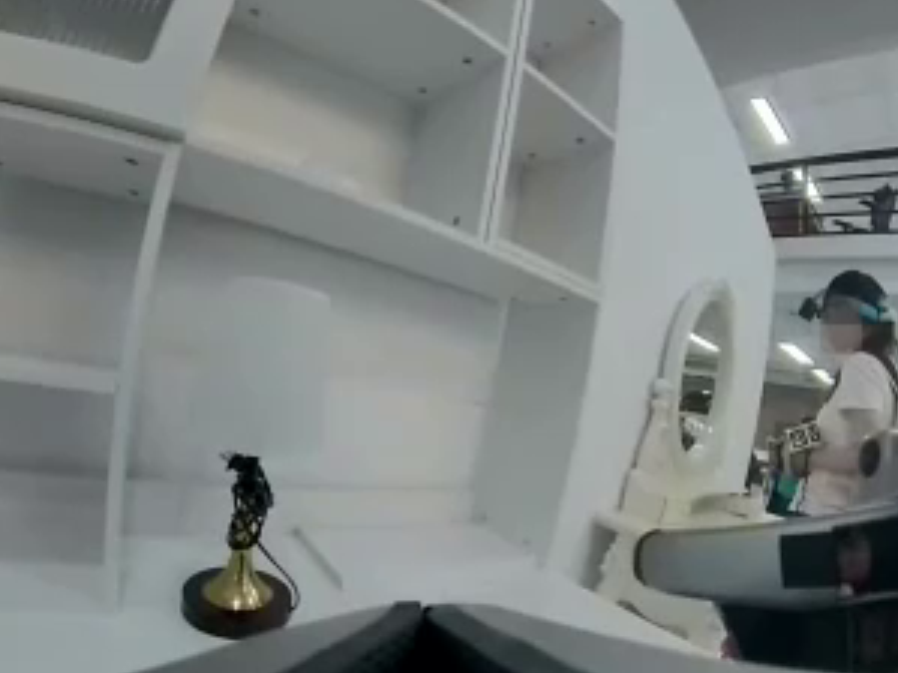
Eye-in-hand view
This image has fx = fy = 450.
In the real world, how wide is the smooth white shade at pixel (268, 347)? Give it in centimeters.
12.4 centimeters
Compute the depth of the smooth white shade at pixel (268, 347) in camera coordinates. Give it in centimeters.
42.5 centimeters
